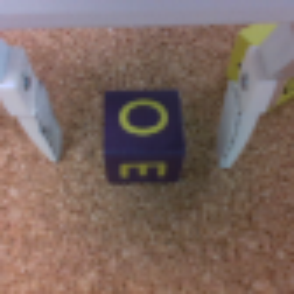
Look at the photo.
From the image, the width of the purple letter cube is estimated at 3.2 cm.
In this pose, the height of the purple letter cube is 3.3 cm.
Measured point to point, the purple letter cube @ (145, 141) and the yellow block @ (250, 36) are 8.1 cm apart.
